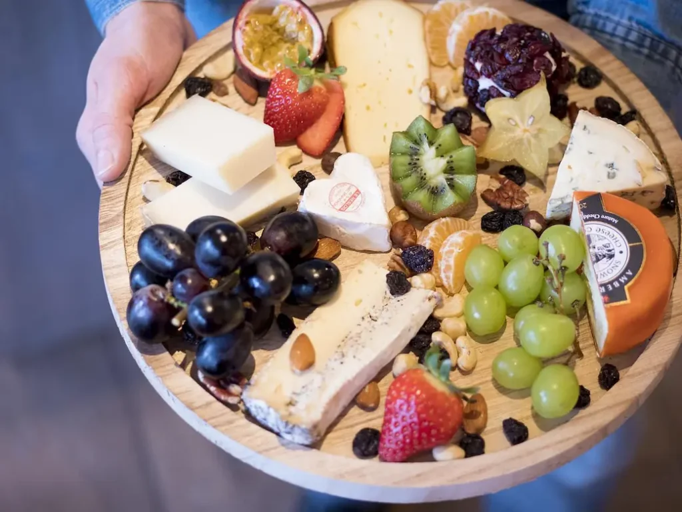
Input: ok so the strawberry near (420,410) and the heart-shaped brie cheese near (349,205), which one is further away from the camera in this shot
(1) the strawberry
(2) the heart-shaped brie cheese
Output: (2)
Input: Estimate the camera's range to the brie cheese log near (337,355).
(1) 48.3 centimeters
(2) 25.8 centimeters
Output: (1)
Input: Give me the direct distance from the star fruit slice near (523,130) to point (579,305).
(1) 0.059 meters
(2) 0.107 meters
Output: (2)
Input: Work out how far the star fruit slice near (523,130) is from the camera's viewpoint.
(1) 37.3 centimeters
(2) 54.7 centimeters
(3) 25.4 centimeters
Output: (2)
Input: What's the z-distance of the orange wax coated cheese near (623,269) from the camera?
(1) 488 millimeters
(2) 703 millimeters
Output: (1)
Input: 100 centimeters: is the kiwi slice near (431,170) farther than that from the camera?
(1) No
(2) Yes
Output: (1)
